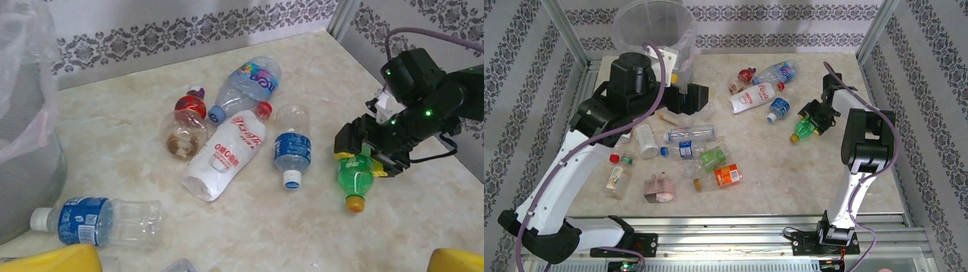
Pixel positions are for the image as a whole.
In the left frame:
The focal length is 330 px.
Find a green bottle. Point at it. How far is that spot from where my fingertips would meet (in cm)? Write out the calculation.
Where the fingertips would meet: at (264, 263), depth ≈ 9.4 cm
Green bottle: at (355, 177), depth ≈ 55.6 cm
Ahead = object depth − fingertip depth = 55.6 − 9.4 = 46.2 cm
Right of the fingertips ≈ 15.9 cm
Down from the fingertips ≈ 2.3 cm
Total distance = √(ahead² + right² + down²) = √(46.2² + 15.9² + 2.3²) = 48.9 cm
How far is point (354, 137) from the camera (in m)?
0.56
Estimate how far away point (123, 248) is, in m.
0.46
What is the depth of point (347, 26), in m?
0.89
